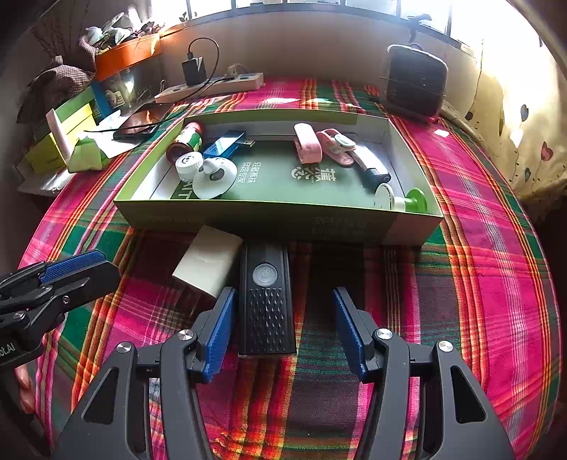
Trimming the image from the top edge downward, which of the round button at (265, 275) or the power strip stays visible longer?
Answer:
the round button
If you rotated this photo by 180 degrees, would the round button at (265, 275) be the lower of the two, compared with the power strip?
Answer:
no
